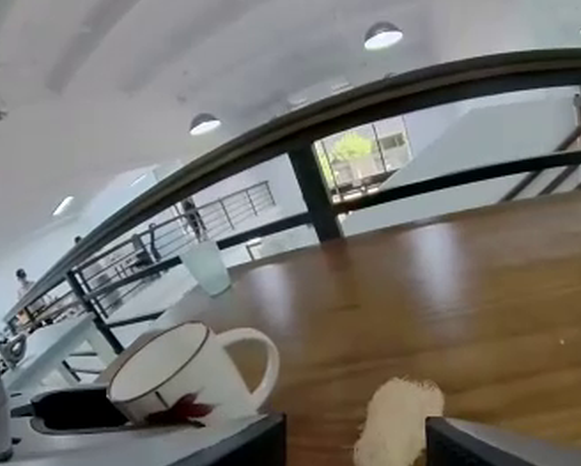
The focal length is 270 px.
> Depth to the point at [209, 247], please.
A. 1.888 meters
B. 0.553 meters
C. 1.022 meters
B
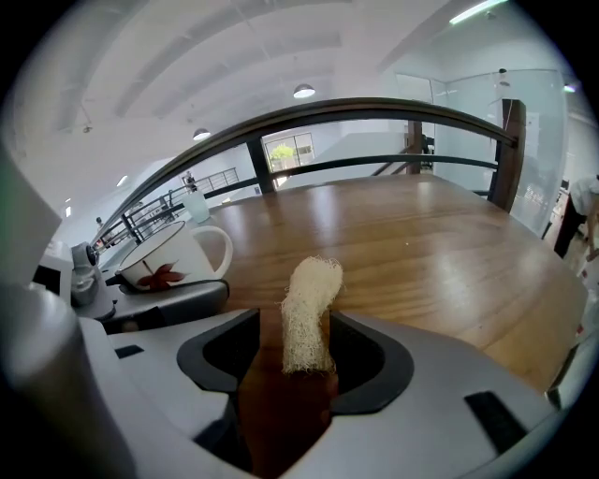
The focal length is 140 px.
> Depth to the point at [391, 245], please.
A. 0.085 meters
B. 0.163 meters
B
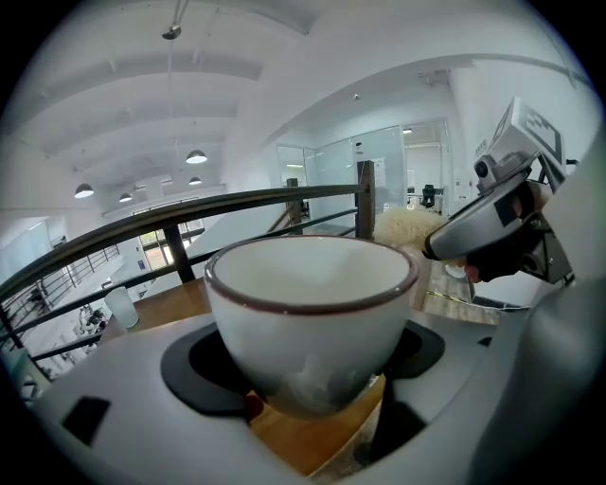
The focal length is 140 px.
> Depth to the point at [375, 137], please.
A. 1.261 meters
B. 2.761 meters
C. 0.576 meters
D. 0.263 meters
B
